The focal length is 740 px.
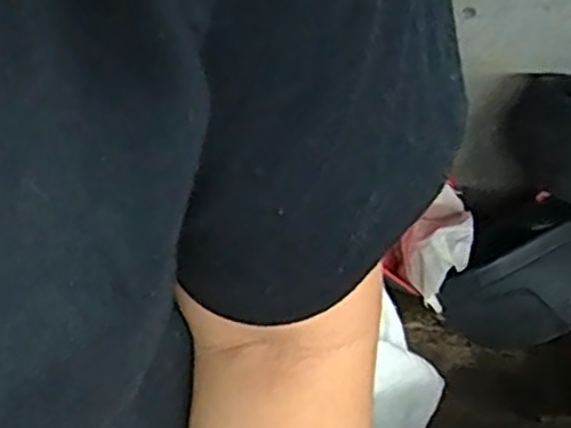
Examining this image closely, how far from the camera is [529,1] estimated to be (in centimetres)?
66.4

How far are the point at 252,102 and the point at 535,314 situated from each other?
0.524m

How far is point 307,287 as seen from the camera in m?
0.239

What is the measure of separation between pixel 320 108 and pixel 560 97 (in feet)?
1.732

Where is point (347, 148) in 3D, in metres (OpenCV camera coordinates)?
(0.017, -0.018, 0.216)

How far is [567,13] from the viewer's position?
0.676 m

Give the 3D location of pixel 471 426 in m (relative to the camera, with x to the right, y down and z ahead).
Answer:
(0.183, 0.213, 0.741)

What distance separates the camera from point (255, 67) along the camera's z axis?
0.571 ft

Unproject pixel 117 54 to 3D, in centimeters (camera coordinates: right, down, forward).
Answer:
(-3.2, -3.0, 14.3)

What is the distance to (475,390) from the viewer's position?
2.500 feet

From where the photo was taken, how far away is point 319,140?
0.672 feet

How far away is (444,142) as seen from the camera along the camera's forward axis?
0.877ft

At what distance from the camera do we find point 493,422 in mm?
743

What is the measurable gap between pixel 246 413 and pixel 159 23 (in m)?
0.178

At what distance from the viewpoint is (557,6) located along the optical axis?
0.669 meters
